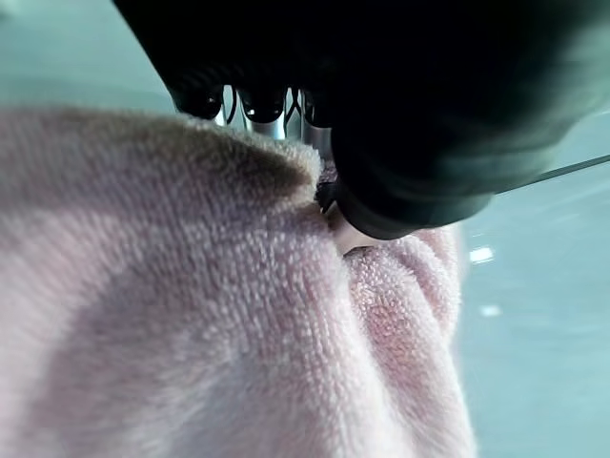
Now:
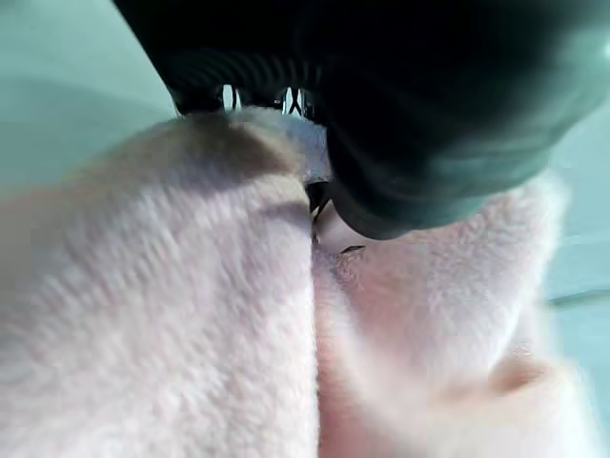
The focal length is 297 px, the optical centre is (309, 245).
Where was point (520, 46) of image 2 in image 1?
on the gripper
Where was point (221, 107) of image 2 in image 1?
on the gripper
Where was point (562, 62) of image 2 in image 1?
on the gripper
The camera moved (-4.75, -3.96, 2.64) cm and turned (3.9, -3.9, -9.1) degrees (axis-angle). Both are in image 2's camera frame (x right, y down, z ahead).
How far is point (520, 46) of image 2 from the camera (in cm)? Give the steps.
Match in image 1: it moves with the camera, so can't triangulate
Estimated depth ~ 4.0 cm
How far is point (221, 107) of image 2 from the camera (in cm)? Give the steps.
Match in image 1: it moves with the camera, so can't triangulate
Estimated depth ~ 10.8 cm
